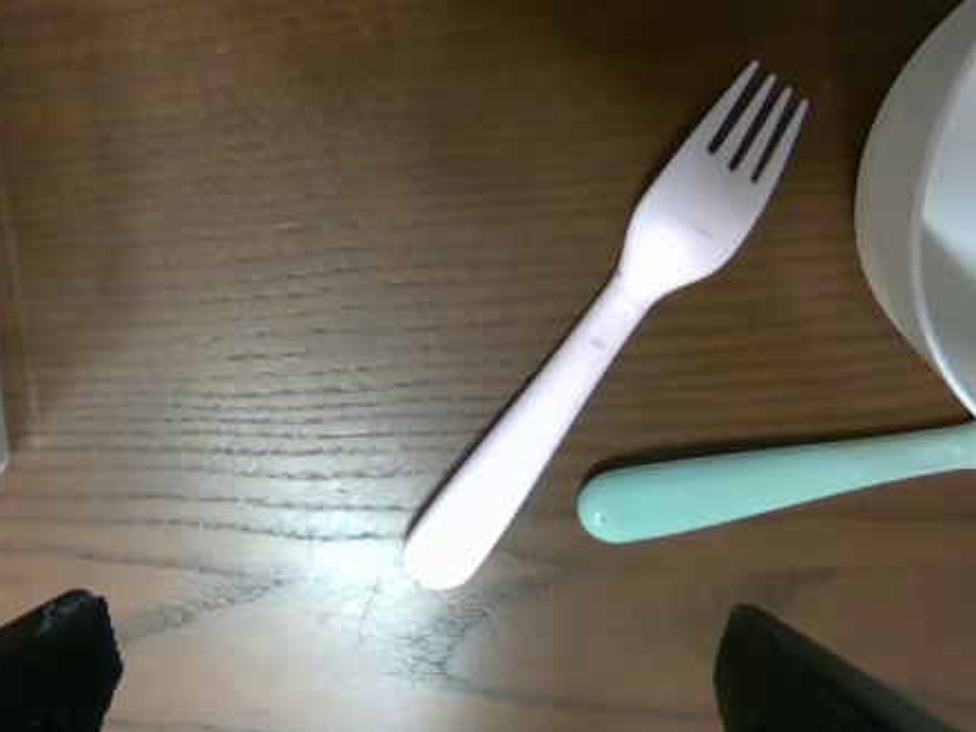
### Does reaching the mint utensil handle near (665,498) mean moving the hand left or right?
right

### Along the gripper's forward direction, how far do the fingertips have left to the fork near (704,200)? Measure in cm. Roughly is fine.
10 cm

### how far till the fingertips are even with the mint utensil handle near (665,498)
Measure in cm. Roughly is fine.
10 cm

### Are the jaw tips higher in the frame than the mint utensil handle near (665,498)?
no

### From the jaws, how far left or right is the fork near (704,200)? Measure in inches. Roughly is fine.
right: 3 in

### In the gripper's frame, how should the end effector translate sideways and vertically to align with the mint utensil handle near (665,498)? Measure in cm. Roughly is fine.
right: 7 cm / down: 4 cm

